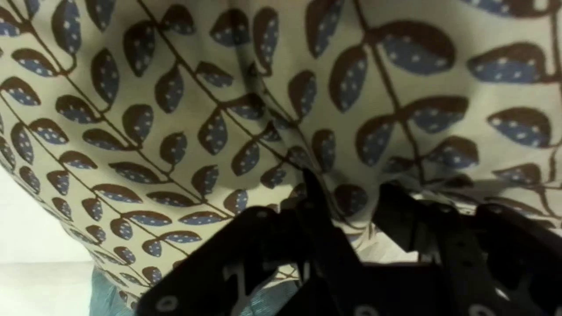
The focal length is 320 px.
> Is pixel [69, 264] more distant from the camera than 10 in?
yes
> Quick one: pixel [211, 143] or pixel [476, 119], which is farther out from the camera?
pixel [211, 143]
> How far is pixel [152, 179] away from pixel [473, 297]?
6.1 in
